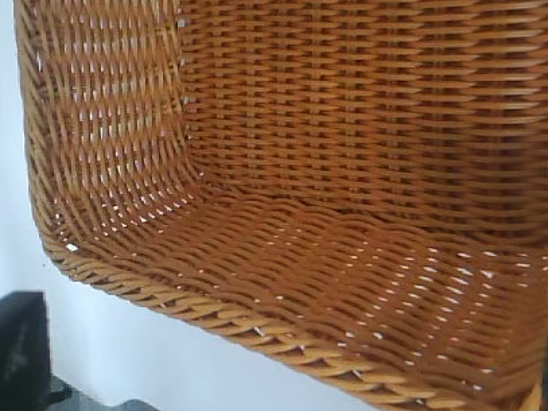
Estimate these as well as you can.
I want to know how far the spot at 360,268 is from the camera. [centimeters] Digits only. 27.4
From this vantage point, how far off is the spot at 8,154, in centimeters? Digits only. 53.3
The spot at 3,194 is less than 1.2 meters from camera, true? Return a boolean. true
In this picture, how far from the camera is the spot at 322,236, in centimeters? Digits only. 30.2
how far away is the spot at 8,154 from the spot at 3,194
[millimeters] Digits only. 35
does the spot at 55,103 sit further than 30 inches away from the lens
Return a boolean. false
